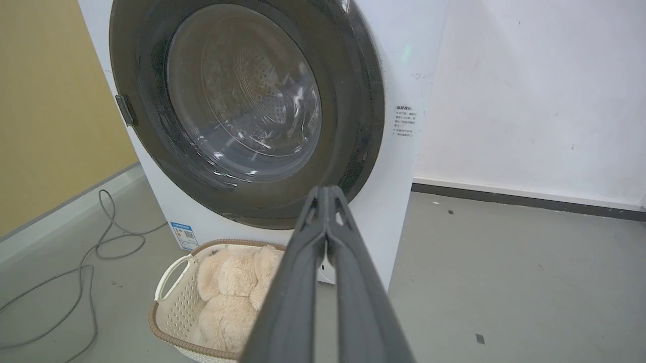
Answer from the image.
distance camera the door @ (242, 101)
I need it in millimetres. Estimated at 477 millimetres.
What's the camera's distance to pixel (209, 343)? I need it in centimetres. 48 centimetres, roughly.
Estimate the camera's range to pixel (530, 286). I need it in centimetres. I'd say 65 centimetres.
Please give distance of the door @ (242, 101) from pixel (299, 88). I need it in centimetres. About 13 centimetres.
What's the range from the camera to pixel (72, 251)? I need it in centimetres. I'd say 79 centimetres.
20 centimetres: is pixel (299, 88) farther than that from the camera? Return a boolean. true
